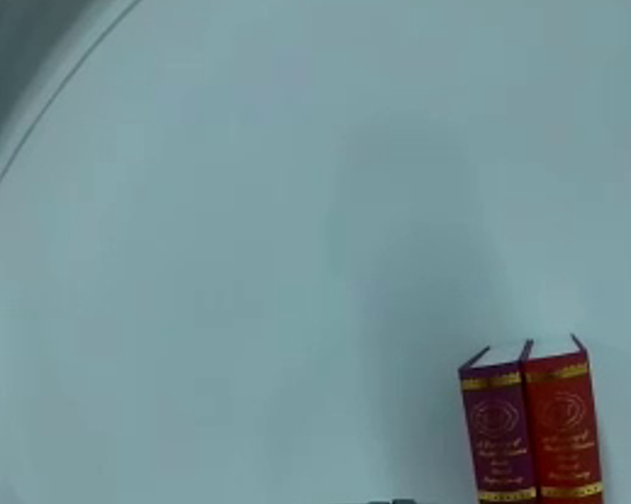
What's the length of the vector from the wall at x=585, y=64 to pixel x=157, y=147?
~79.7 centimeters
Which is the closer of the two, the wall at x=585, y=64 or pixel x=157, y=147?
The wall at x=585, y=64
How far is pixel x=539, y=402 from me, looking through this camera?
~21.9 centimeters
